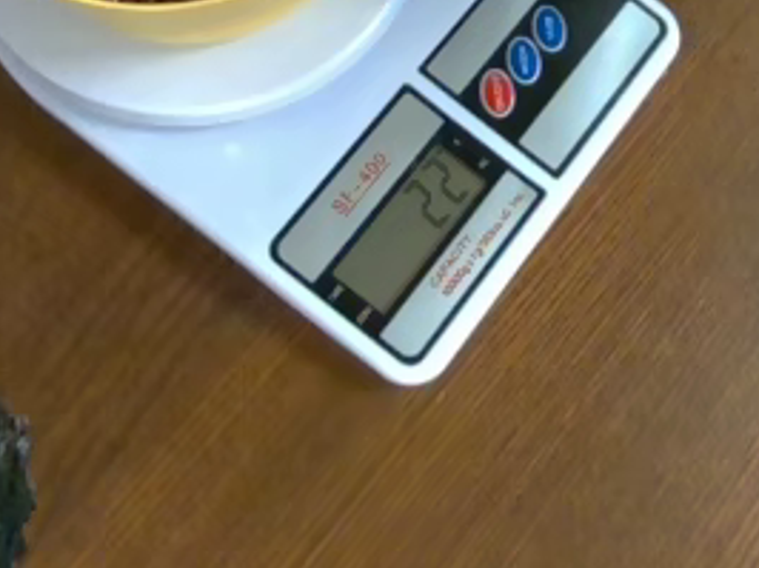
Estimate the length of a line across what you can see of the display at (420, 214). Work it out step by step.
Physical size: about 5.1 cm
Endpoints: (359, 293), (461, 163)
Size in pixels = sqrt((461 - 359)^2 + (293 - 163)^2) = 165 px
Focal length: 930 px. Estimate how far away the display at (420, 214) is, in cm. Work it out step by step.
Depth = focal length * physical size / size in pixels = 930 * 5.1 / 165 = 28.7 cm
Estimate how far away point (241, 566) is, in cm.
26.5
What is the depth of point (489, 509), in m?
0.275
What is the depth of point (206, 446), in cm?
27.5
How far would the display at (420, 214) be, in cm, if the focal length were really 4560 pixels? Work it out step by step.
Depth = focal length * physical size / size in pixels = 4560 * 5.1 / 165 = 140.9 cm
